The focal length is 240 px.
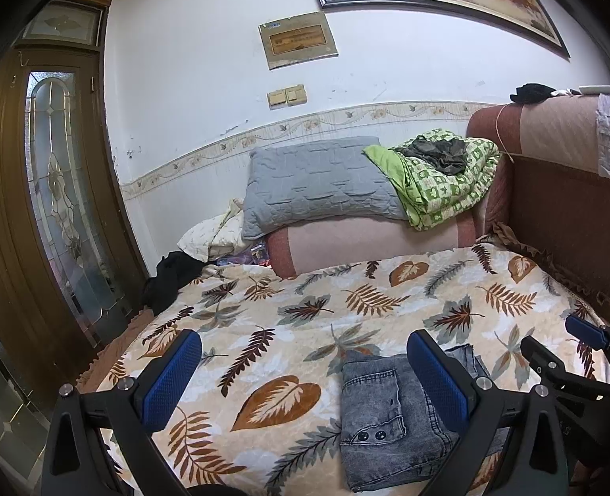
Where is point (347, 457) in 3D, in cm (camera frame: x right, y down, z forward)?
(5.7, 27.2, 22.8)

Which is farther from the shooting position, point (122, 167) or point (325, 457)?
point (122, 167)

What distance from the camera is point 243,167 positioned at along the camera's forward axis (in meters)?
1.093

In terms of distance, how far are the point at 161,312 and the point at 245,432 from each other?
63.6cm

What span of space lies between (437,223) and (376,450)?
0.707 m

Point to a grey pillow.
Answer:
(320,187)

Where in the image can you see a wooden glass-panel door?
(54, 195)

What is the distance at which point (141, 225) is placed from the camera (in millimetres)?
1223

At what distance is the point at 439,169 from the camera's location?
28.22 inches

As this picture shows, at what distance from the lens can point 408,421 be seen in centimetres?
24.5

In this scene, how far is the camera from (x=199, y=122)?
1.035 metres

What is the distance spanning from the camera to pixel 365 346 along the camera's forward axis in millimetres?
474

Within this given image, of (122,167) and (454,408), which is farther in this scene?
(122,167)

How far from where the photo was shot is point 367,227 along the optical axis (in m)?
0.836

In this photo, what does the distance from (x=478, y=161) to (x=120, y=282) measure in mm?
1745

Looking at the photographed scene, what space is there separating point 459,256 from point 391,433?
2.216ft

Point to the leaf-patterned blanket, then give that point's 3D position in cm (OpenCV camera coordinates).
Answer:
(304, 306), at (-0.2, 16.3, 66.7)

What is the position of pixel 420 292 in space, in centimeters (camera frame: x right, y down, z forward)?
(30.9, 11.6, 59.4)

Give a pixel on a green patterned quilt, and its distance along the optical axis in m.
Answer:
(443, 179), 0.681 m

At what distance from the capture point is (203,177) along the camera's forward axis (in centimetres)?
112.6

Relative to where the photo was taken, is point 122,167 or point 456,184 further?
point 122,167
